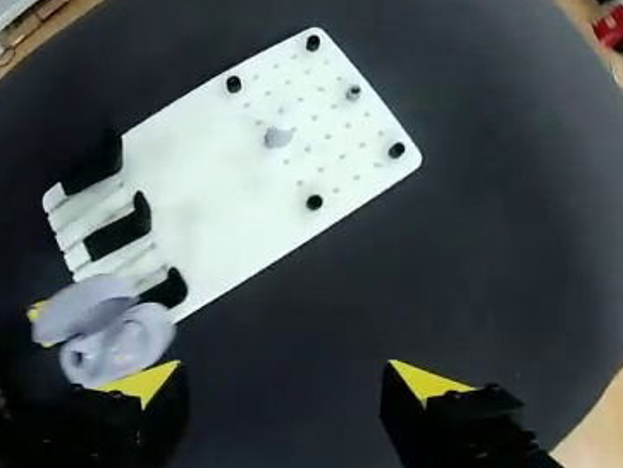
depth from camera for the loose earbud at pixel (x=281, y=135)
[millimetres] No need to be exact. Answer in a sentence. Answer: From the viewpoint of this photo, the loose earbud at pixel (x=281, y=135) is 250 mm away.
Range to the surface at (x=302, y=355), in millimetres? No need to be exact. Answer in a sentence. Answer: From the lens, the surface at (x=302, y=355) is about 268 mm away.
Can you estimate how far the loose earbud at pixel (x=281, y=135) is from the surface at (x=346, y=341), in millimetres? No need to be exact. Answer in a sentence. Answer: Taking depth into account, the surface at (x=346, y=341) and the loose earbud at pixel (x=281, y=135) are 162 mm apart.
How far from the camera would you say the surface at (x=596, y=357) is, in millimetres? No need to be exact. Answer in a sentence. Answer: Looking through the camera, the surface at (x=596, y=357) is about 288 mm away.
